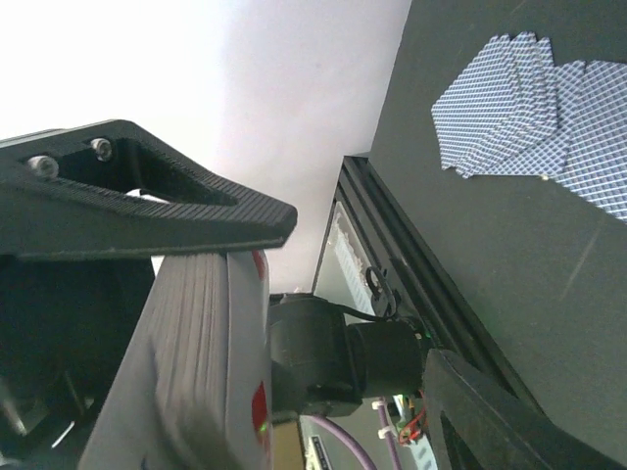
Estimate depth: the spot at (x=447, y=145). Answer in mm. 317 millimeters
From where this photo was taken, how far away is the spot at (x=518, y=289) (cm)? 24.3 centimeters
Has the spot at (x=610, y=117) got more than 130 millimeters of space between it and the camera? yes
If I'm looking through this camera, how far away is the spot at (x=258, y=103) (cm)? 49.2 centimeters
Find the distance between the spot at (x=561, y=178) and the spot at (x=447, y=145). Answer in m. 0.117 meters
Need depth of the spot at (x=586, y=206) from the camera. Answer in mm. 199 millimeters
